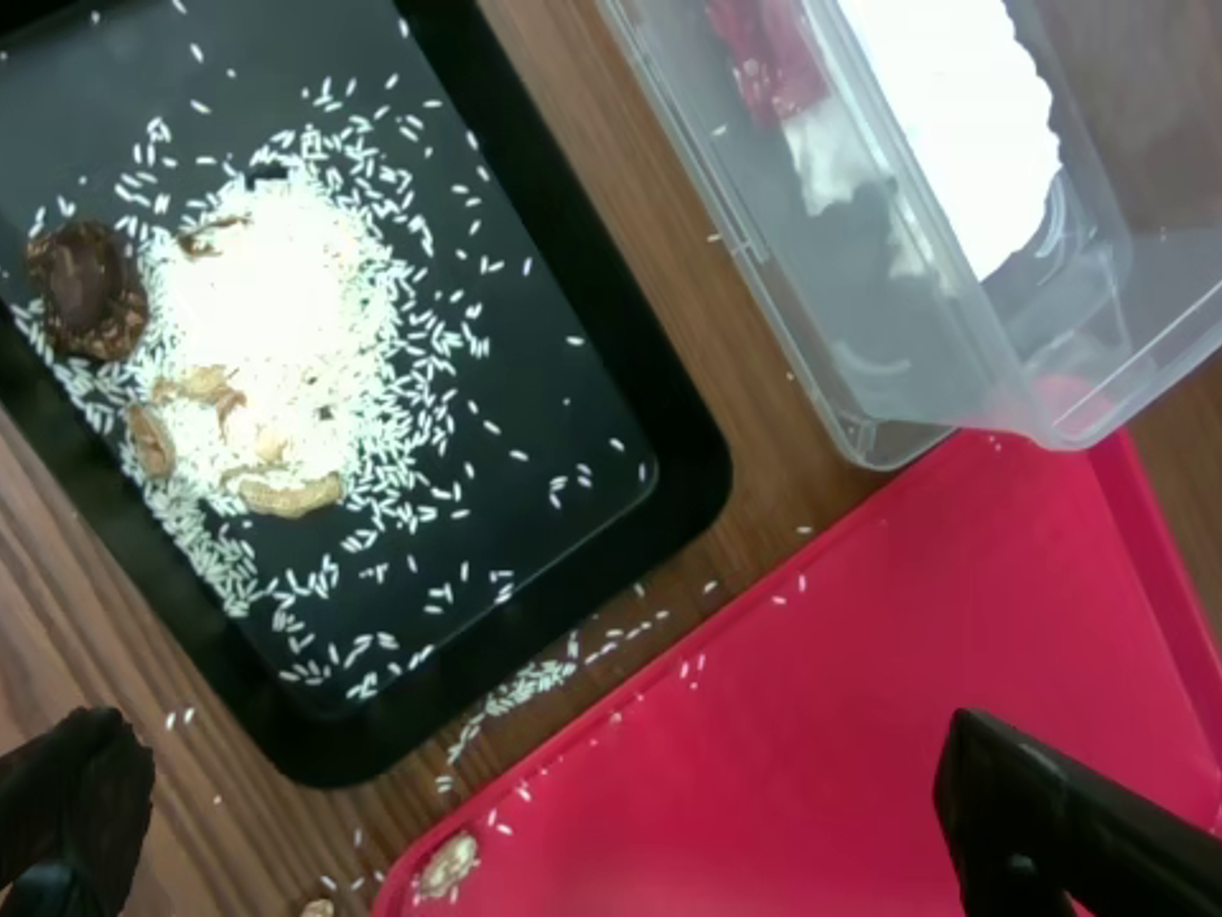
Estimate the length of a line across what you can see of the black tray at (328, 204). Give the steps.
Real size ≈ 19.6 cm
Endpoints: (25, 432), (510, 68)
Size in pixels = sqrt((510 - 25)^2 + (432 - 68)^2) = 606 px
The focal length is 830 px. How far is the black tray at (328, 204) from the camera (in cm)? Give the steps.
Distance = focal length * real size / size in pixels = 830 * 19.6 / 606 = 26.8 cm
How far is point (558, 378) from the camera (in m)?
0.319
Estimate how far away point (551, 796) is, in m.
0.324
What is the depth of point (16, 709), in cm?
27.0
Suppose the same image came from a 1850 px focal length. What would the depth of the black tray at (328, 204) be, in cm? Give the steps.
Distance = focal length * real size / size in pixels = 1850 * 19.6 / 606 = 59.8 cm
